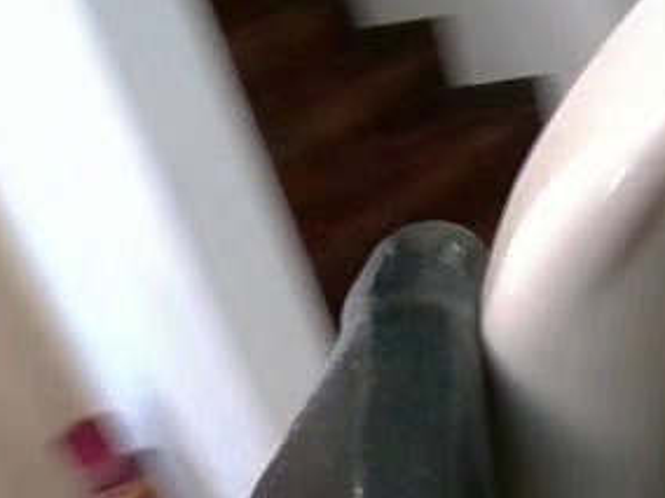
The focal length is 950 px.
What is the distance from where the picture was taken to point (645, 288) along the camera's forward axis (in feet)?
0.206

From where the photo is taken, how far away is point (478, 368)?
0.069 meters

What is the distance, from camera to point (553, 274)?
6.2 cm

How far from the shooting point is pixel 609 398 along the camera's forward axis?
0.066m

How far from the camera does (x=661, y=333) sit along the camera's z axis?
0.210 feet
